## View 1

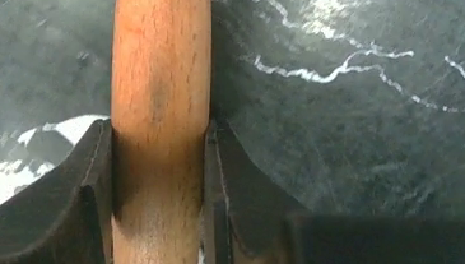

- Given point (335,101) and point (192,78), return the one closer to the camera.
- Pretty sure it's point (192,78).
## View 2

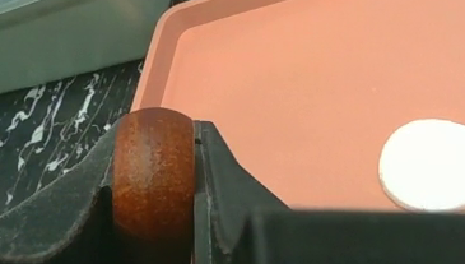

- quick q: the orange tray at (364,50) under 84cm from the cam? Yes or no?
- Yes.
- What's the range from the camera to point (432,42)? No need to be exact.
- Approximately 35cm.
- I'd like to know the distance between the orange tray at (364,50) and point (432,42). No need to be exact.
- It comes to 4cm.
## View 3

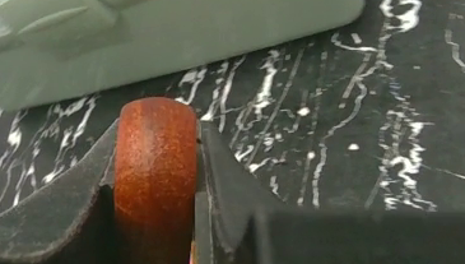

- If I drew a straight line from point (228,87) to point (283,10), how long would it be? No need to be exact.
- I get 8cm.
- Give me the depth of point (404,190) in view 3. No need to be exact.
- That's 30cm.
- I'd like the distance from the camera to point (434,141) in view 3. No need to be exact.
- The depth is 31cm.
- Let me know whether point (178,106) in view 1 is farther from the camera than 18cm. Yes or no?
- No.
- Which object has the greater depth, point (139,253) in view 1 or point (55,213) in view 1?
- Point (139,253) in view 1 sits farther back.
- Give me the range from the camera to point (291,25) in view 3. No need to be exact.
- Approximately 39cm.
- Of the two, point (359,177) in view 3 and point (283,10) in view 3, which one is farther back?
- point (283,10) in view 3
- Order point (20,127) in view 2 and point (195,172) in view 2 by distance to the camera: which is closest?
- Point (195,172) in view 2 sits closer.
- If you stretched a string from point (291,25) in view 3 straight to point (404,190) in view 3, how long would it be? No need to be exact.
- The distance is about 15cm.
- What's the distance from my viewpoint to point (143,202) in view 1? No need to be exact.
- I'd estimate 14cm.
